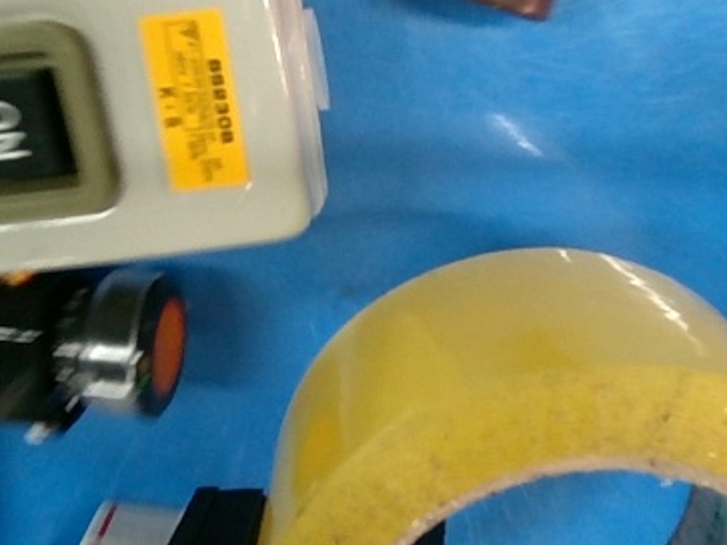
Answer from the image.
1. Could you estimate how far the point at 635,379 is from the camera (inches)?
Close to 3.8 in.
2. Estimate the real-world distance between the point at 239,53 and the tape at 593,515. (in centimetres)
Approximately 17.0 cm.
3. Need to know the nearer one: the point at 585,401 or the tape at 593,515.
The point at 585,401 is in front.
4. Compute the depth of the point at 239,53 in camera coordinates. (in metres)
Approximately 0.130 m.
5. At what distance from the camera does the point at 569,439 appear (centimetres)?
Its depth is about 9.9 cm.
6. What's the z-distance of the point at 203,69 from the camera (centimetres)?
It's 13.1 cm away.
